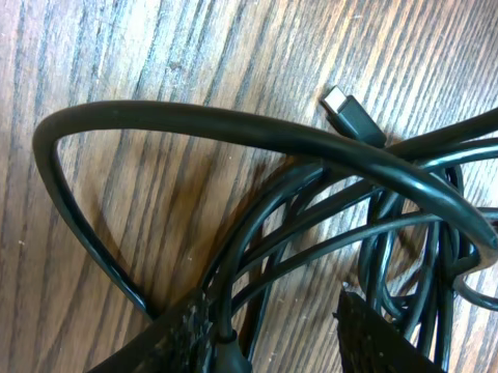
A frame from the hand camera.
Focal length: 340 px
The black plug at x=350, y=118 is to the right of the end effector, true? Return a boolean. true
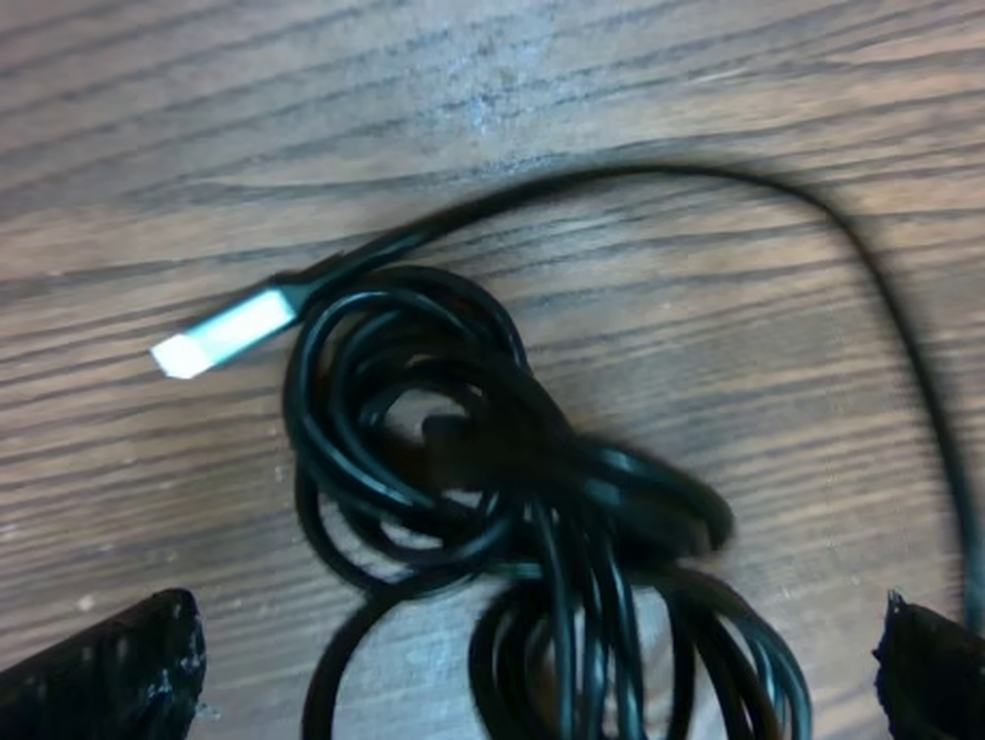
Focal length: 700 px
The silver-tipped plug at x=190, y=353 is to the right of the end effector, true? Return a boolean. false
